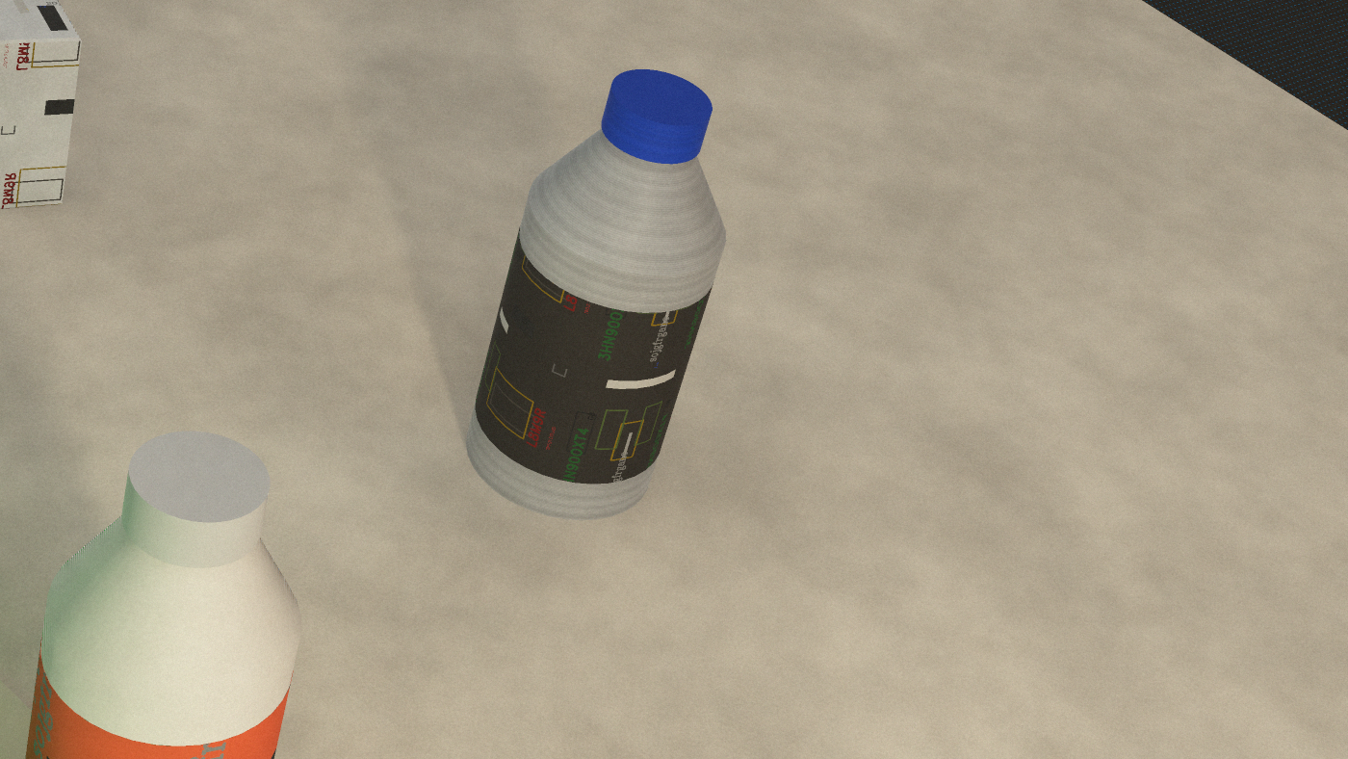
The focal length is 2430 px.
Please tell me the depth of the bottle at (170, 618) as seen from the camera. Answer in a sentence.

Along the camera's viewing axis, the bottle at (170, 618) is 519 millimeters out.

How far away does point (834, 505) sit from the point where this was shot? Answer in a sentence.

The range from the camera to point (834, 505) is 793 millimeters.

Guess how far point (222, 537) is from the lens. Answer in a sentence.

From the viewpoint of this photo, point (222, 537) is 514 millimeters away.

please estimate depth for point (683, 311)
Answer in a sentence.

The range from the camera to point (683, 311) is 717 millimeters.

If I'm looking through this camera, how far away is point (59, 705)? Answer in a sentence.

Point (59, 705) is at a depth of 533 millimeters.

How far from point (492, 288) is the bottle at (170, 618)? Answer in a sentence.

The Euclidean distance from the bottle at (170, 618) to point (492, 288) measures 337 millimeters.

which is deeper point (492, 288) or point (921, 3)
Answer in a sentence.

Looking at point (492, 288) and point (921, 3), the one further back is point (921, 3).

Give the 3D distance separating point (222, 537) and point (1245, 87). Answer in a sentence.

From point (222, 537) to point (1245, 87) it is 727 millimeters.

